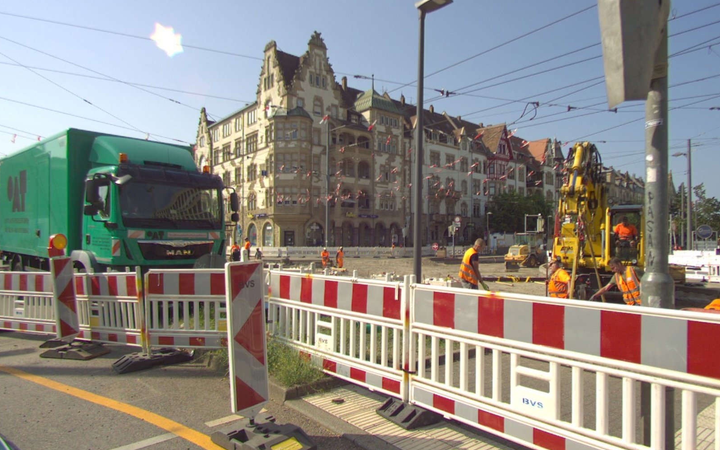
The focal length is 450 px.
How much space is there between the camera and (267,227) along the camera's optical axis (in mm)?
53426

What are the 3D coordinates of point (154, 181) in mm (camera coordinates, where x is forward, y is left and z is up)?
(8000, 3628, 747)

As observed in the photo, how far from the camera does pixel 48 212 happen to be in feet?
31.0

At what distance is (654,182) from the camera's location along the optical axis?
2404mm

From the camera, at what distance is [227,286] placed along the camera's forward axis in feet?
17.0

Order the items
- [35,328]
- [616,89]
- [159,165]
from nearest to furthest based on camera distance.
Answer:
[616,89] < [35,328] < [159,165]

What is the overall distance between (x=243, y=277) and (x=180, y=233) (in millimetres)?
3949

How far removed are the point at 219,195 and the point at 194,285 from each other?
167 inches

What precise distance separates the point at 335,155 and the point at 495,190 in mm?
33777

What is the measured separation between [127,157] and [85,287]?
3011 mm

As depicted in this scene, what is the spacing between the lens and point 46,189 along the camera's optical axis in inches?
377

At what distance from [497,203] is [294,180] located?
109 ft

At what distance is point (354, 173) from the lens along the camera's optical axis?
53567mm

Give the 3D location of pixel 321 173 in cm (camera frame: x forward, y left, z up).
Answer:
(5299, 448, 588)

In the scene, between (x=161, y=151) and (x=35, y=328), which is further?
(x=161, y=151)

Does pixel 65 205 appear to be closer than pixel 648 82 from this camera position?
No

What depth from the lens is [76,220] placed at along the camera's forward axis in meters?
8.79

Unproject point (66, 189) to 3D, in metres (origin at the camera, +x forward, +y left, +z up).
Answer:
(8.70, 5.64, 0.67)

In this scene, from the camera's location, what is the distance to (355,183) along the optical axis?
5355 centimetres

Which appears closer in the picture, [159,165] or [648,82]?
[648,82]

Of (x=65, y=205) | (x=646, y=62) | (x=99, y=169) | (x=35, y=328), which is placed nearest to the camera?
(x=646, y=62)

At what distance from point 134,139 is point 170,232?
2216 millimetres

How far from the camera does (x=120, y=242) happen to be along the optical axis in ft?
25.1
